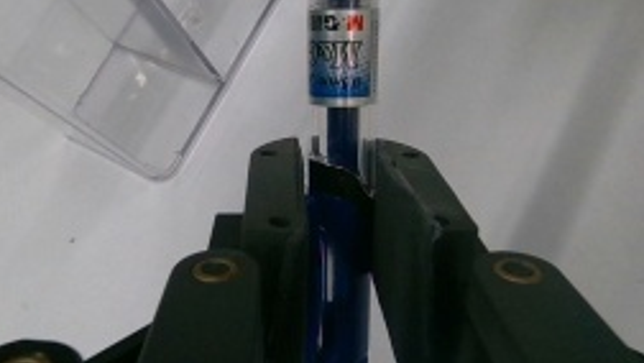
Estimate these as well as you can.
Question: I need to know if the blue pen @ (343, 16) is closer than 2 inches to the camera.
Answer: No

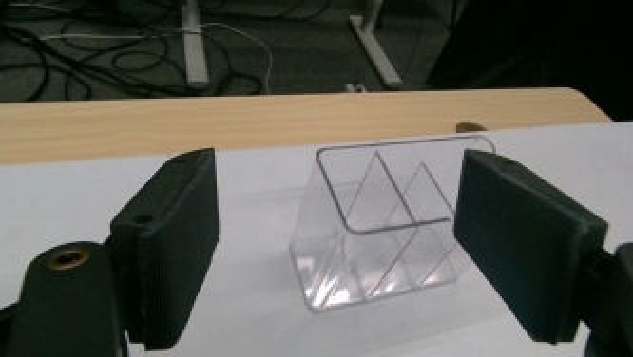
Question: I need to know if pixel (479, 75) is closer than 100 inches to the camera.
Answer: Yes

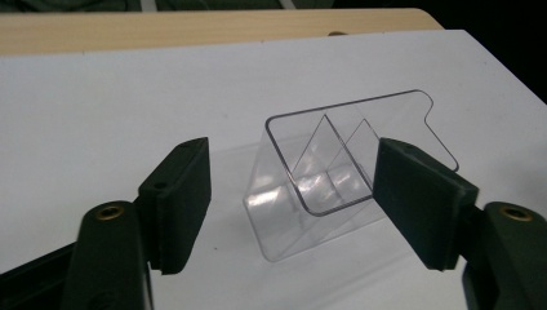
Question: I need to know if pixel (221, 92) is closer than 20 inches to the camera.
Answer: Yes

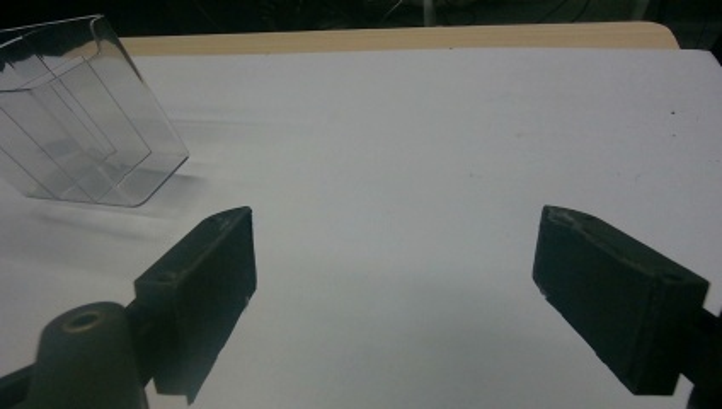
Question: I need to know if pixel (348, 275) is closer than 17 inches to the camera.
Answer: Yes

